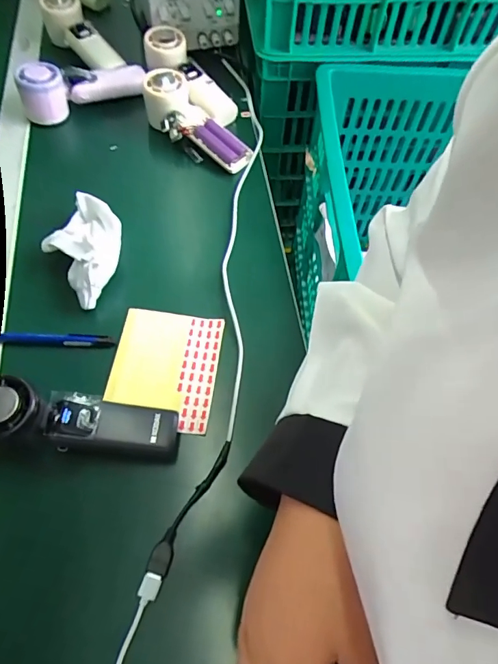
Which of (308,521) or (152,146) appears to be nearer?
(308,521)

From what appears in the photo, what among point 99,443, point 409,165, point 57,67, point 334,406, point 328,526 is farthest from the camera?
point 409,165

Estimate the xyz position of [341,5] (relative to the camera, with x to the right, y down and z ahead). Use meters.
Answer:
(0.114, -0.403, 0.553)

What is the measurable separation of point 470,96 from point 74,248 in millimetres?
411

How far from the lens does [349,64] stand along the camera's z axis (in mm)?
595

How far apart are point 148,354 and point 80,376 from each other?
7.0cm

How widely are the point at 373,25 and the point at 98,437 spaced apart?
0.63 m

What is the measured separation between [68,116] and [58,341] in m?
0.34

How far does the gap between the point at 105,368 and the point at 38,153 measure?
33.8 cm

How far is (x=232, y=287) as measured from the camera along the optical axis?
50.2cm

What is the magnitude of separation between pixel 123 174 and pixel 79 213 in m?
0.12

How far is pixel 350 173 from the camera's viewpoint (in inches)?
29.54

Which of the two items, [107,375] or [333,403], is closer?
[333,403]

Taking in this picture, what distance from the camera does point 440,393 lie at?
14.8cm

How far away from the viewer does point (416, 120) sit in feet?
2.17

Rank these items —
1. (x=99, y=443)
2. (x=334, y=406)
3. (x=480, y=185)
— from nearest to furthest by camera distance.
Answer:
1. (x=480, y=185)
2. (x=334, y=406)
3. (x=99, y=443)

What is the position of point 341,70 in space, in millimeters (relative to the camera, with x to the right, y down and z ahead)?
(123, -346, 593)

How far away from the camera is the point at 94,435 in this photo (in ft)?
1.23

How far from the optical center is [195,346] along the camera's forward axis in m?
0.45

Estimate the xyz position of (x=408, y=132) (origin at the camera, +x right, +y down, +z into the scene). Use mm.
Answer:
(240, -301, 678)

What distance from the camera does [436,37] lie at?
60.4 centimetres

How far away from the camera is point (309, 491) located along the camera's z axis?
22.8 centimetres

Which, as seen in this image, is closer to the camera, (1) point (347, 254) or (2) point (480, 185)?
(2) point (480, 185)
